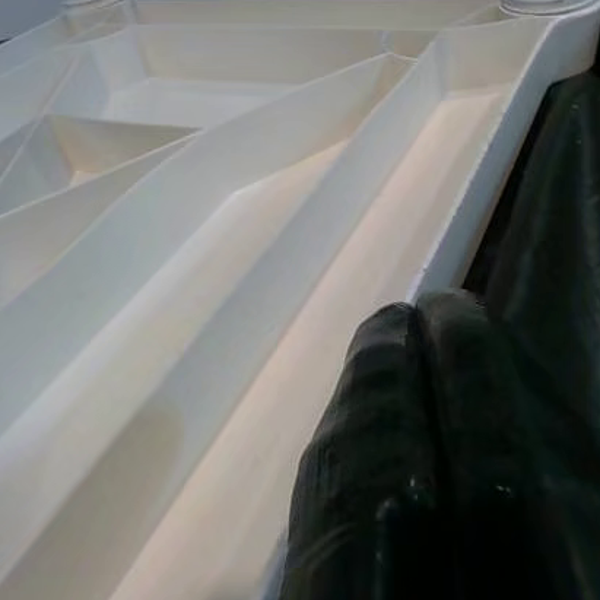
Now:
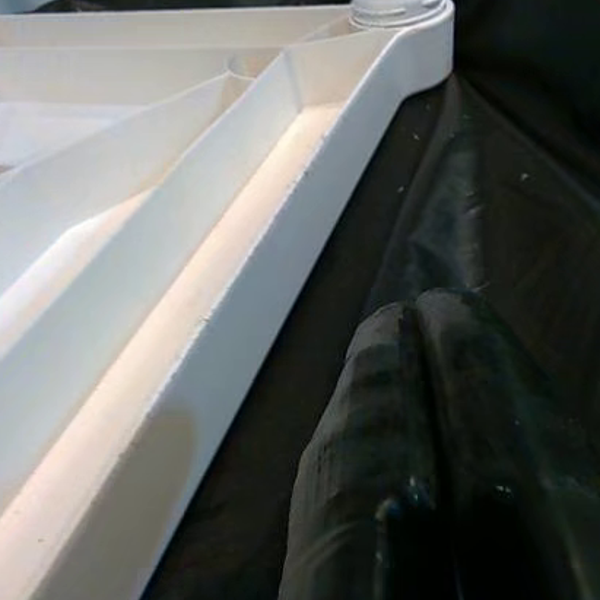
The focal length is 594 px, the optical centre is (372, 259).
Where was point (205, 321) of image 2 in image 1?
[424, 271]
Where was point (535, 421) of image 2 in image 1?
on the gripper
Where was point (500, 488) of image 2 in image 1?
on the gripper
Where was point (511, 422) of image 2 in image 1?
on the gripper
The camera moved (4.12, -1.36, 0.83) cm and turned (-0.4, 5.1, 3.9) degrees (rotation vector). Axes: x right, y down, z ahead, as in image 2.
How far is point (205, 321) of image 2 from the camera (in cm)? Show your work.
Match in image 1: (424, 271)
Lens distortion: small
With the camera's turn undone = (424, 271) rotated by (0.4, -5.1, -3.9) degrees = (372, 265)
Shift in x = 372 - 205 = 167 px
Pixels from centre = 372 - 372 = 0 px
Depth = (focal length × move right - pixels from centre × move ahead) / shift = (594 × 4.12 - 0 × 0.83) / 167 = (2447.28 - 0) / 167 = 2447.28 / 167 = 14.7 cm
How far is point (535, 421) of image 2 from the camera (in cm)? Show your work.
Match in image 1: it moves with the camera, so can't triangulate
Depth ≈ 6.1 cm
